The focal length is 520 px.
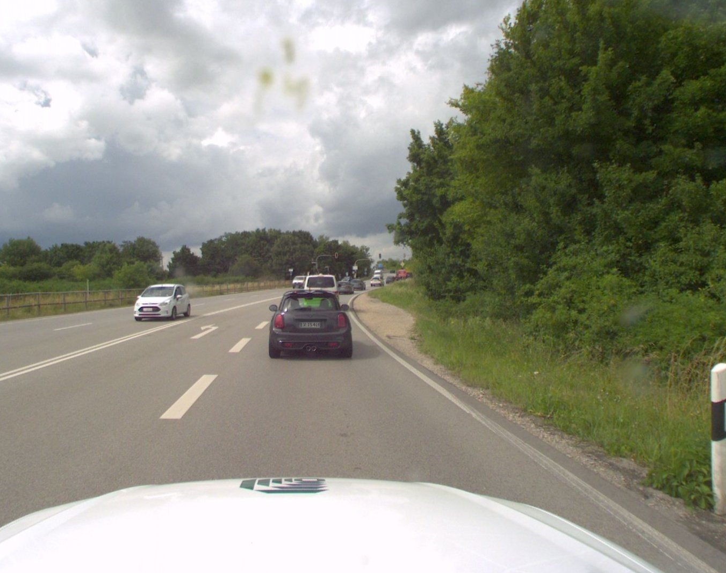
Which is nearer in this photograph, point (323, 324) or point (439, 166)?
point (323, 324)

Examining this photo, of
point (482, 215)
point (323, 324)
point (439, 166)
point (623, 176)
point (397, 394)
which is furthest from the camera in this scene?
point (439, 166)

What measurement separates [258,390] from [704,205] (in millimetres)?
8676

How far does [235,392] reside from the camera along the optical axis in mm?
7209

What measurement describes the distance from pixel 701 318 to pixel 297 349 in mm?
6278

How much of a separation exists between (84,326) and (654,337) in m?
17.8

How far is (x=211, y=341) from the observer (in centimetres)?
1368

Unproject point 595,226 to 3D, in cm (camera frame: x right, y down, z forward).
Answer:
(494, -130, 1254)

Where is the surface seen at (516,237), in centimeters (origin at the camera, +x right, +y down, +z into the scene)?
(339, -113, 1283)

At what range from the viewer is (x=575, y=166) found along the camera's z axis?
14.1 metres

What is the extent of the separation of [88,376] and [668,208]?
11.2m

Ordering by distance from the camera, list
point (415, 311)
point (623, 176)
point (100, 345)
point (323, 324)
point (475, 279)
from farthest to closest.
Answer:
point (415, 311), point (475, 279), point (100, 345), point (623, 176), point (323, 324)

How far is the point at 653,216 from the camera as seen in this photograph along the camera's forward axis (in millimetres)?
11212

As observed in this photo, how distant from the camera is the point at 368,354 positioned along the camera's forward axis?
37.4ft

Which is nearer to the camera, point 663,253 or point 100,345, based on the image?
point 663,253

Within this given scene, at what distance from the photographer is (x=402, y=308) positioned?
34.4 metres

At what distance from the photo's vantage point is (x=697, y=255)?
10.1m

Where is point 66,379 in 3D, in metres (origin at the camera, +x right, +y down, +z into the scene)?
(-4.89, 1.53, 7.88)

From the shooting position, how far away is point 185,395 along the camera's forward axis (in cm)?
685

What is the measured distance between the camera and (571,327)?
11.3m

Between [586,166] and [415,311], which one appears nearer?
[586,166]

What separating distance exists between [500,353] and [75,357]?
29.3ft

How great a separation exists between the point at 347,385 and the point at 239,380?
1.80m
